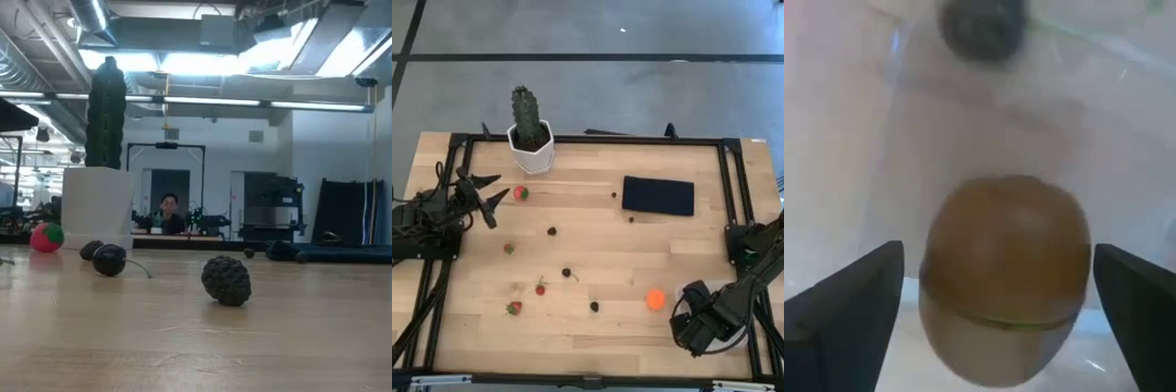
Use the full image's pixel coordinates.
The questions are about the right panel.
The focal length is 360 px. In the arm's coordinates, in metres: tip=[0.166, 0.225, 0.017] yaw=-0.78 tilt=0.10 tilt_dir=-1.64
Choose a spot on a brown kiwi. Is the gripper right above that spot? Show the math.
Brown kiwi: at (1004, 277)
Where the gripper would land: (1005, 256)
Offset right in the image: about -0.003 m
Offset up in the image: about 0.003 m
Image right, in the arm's axes = (cos(yaw), sin(yaw)) = (cos(-0.78), sin(-0.78)) = (0.711, -0.703)
Image up, in the arm's axes = (-sin(yaw), cos(yaw)) = (0.703, 0.711)
Move = offset right * image right + offset up * image up = -0.003 * (0.711, -0.703) + 0.003 * (0.703, 0.711) = (0.000, 0.004) m
Target = tip + move = (0.166, 0.225) + (0.000, 0.004) = (0.166, 0.229) m
Length of the move = sqrt(0.000^2 + 0.004^2) = 0.004 m
Lined up (within 0.02 m)? 0.004 < 0.02, so yes
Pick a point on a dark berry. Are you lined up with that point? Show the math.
Dark berry: at (977, 26)
Where the gripper would land: (1005, 256)
Offset right in the image: about -0.007 m
Offset up in the image: about 0.064 m
Image right, in the arm's axes = (cos(yaw), sin(yaw)) = (cos(-0.78), sin(-0.78)) = (0.711, -0.703)
Image up, in the arm's axes = (-sin(yaw), cos(yaw)) = (0.703, 0.711)
Move = offset right * image right + offset up * image up = -0.007 * (0.711, -0.703) + 0.064 * (0.703, 0.711) = (0.040, 0.050) m
Target = tip + move = (0.166, 0.225) + (0.040, 0.050) = (0.206, 0.275) m
Length of the move = sqrt(0.040^2 + 0.050^2) = 0.064 m
Lined up (within 0.02 m)? 0.064 >= 0.02, so no
